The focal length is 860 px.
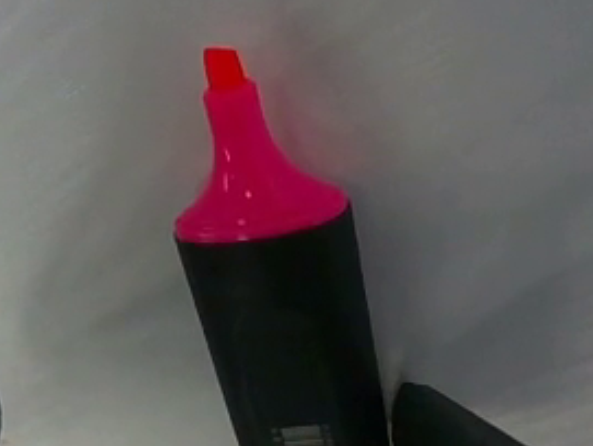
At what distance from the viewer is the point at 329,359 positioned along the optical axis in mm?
132

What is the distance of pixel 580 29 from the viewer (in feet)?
0.41

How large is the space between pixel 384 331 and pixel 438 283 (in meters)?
0.01

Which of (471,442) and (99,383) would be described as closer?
(471,442)

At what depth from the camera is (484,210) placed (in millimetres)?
136

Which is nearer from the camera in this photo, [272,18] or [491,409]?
[272,18]

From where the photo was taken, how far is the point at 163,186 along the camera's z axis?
5.54 inches

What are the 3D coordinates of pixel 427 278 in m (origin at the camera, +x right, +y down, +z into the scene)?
(0.021, 0.009, 0.142)

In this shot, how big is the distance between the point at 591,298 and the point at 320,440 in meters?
0.05

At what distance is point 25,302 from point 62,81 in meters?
0.04

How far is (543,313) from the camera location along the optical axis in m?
0.14

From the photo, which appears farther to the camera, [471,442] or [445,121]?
[445,121]

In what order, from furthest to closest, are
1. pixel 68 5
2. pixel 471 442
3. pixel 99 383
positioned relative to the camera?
pixel 99 383
pixel 68 5
pixel 471 442

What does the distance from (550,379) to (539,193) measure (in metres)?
0.03

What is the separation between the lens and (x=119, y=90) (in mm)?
135

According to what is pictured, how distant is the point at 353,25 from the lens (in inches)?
5.03

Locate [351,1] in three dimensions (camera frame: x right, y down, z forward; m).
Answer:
(0.007, -0.031, 0.126)

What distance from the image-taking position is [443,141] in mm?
133

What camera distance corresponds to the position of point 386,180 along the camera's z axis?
0.447 feet

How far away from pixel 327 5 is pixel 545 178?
41 millimetres

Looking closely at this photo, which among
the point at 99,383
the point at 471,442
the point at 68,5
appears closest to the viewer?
the point at 471,442

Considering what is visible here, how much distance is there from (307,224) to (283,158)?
0.49 inches

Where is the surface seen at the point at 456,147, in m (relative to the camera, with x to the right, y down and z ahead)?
(0.024, -0.011, 0.133)
